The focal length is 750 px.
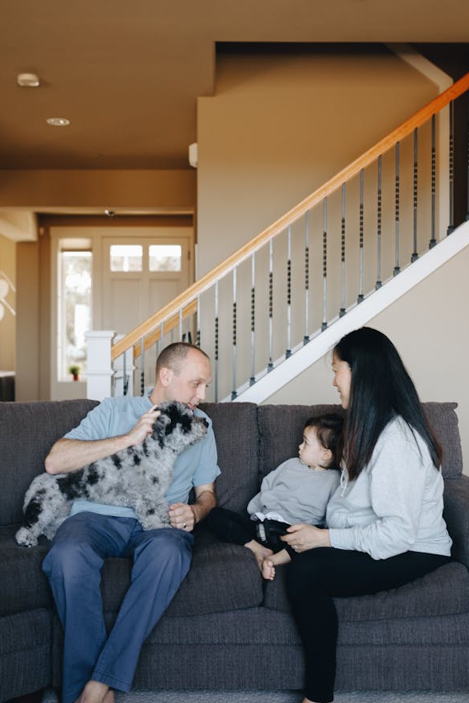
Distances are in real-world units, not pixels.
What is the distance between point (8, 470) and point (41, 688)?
74 centimetres

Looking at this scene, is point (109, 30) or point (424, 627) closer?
point (424, 627)

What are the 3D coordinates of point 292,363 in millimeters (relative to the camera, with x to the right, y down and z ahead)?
(324, 64, 4161)

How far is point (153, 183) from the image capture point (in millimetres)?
7988

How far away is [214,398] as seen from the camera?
16.8ft

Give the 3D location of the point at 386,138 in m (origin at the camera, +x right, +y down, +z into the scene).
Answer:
(0.85, -1.19, 4.19)

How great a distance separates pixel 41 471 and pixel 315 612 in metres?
1.07

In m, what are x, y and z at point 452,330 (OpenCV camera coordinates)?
(1.24, -0.12, 4.29)

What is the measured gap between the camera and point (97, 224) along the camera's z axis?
31.0 feet

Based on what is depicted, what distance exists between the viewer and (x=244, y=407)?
2819 mm

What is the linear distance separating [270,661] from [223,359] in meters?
3.39

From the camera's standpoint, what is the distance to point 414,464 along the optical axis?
2.13m

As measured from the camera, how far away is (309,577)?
6.94 ft

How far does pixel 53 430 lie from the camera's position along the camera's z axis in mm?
2658

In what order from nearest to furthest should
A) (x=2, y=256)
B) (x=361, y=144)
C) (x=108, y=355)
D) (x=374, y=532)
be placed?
1. (x=374, y=532)
2. (x=108, y=355)
3. (x=361, y=144)
4. (x=2, y=256)

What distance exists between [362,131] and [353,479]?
3754 mm

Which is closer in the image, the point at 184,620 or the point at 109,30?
the point at 184,620

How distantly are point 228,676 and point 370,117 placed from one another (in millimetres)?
4254

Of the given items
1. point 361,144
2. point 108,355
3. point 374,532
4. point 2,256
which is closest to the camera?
point 374,532

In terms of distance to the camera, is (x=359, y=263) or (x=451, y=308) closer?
(x=451, y=308)

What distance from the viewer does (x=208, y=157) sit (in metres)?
5.36

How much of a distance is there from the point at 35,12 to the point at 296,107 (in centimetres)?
202

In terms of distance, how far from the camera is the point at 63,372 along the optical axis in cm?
963
